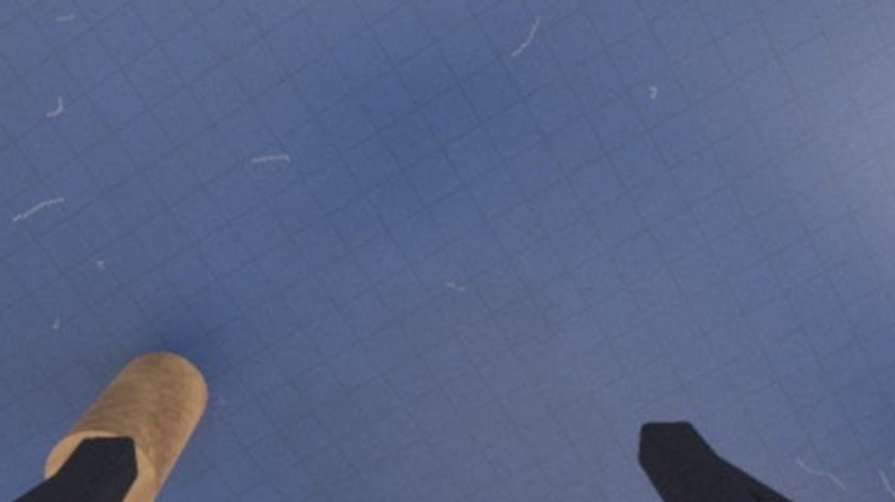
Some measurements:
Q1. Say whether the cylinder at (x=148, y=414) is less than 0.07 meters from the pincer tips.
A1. No

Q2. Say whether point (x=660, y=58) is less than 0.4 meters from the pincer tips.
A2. Yes

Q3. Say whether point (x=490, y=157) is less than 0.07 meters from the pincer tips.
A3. No

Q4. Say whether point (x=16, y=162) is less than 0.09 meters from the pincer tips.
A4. No

